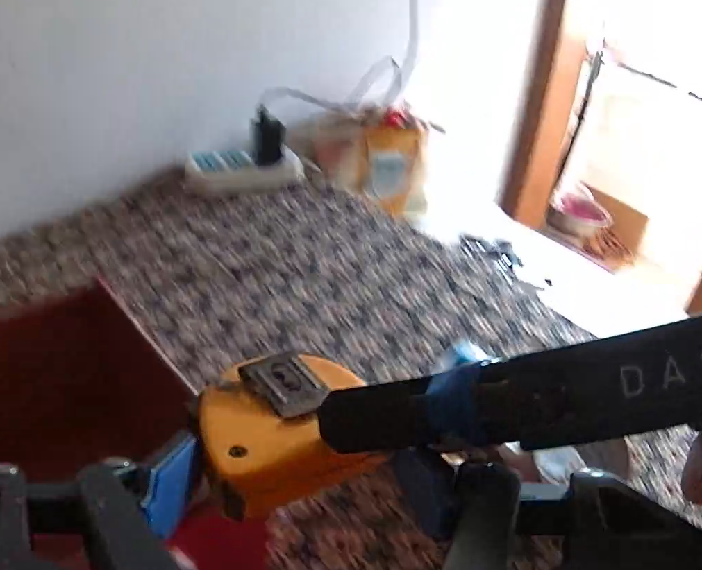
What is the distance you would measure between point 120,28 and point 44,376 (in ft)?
1.61

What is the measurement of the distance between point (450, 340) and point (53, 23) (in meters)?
0.60

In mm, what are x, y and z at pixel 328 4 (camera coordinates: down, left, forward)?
(-484, 32, 797)

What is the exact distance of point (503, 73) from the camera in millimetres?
1313

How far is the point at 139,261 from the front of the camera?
0.55 m

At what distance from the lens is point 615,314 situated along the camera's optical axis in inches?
25.93

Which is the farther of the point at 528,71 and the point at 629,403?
the point at 528,71

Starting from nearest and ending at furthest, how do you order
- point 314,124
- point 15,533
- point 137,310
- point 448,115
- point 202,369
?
point 15,533 < point 202,369 < point 137,310 < point 314,124 < point 448,115

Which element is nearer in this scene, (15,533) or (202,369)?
(15,533)

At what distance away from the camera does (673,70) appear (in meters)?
1.55

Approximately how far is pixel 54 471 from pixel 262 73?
66.9cm

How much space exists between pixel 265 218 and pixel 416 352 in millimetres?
298

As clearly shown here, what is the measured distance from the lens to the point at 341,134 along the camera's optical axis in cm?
84.2

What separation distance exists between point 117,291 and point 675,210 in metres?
2.01

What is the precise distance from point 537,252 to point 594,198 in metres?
1.28

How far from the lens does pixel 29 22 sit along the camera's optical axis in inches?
18.75

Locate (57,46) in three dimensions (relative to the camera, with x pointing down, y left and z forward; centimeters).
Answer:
(-30.5, 35.8, 52.0)

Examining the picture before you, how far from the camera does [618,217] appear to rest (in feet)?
6.29

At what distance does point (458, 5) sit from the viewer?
3.420ft

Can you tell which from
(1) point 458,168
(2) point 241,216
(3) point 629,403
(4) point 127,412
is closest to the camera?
(3) point 629,403

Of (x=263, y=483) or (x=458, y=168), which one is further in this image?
(x=458, y=168)

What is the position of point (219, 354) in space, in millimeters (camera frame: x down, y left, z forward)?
(61, 115, 440)

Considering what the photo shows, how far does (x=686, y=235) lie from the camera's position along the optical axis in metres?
1.75
